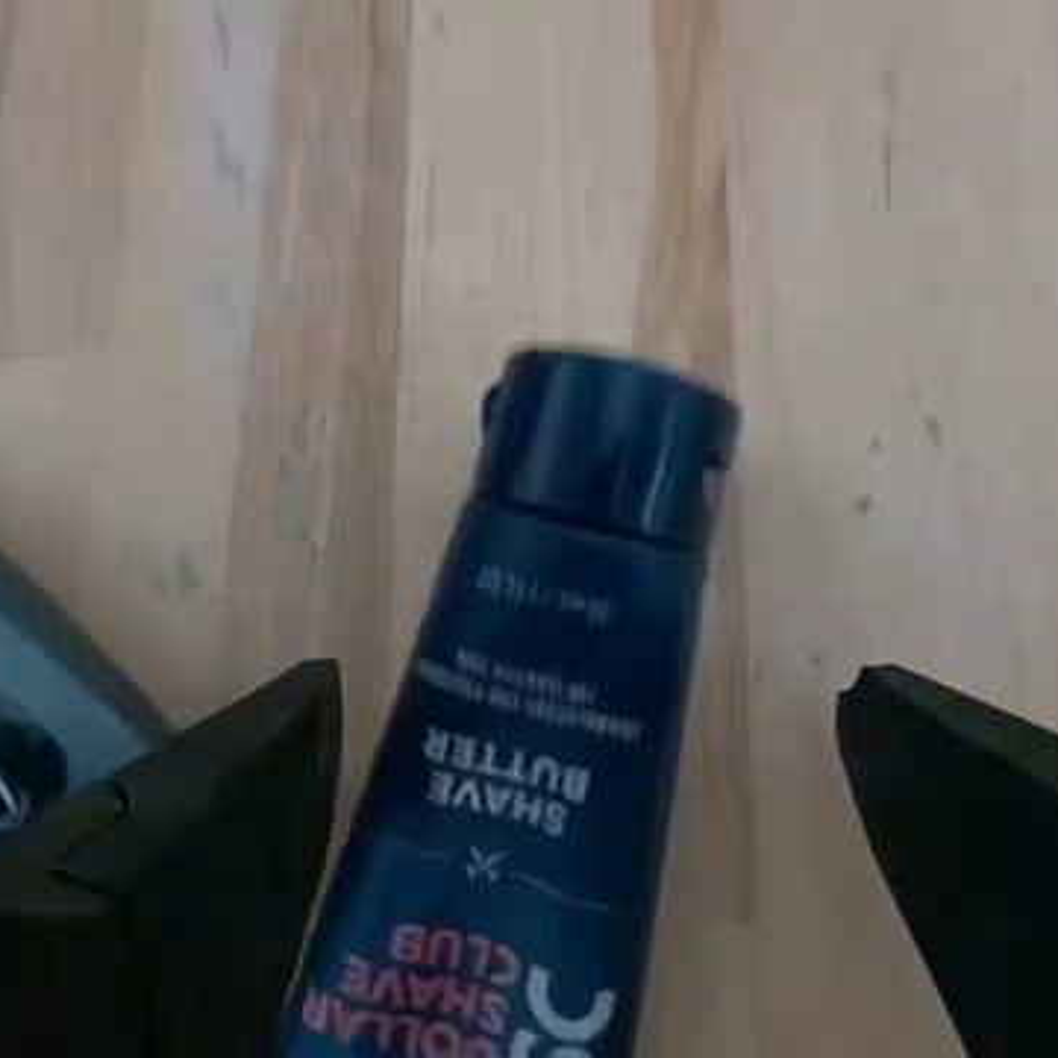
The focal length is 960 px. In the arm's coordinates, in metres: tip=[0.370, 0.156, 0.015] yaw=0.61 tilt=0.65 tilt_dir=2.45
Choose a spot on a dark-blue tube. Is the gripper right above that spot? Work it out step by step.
Dark-blue tube: at (506, 733)
Where the gripper would land: (590, 701)
Offset right in the picture ≈ -0.009 m
Offset up in the picture ≈ -0.004 m
Picture right, in the arm's axes = (cos(yaw), sin(yaw)) = (cos(0.61), sin(0.61)) = (0.820, 0.573)
Picture up, in the arm's axes = (-sin(yaw), cos(yaw)) = (-0.573, 0.820)
Move = offset right × picture right + offset up × picture up = -0.009 × (0.820, 0.573) + (-0.004) × (-0.573, 0.820) = (-0.005, -0.008) m
Target = tip + move = (0.370, 0.156) + (-0.005, -0.008) = (0.365, 0.148) m
Length of the move = √((-0.005)² + (-0.008)²) = 0.009 m
Lined up (within 0.02 m)? 0.009 < 0.02, so yes
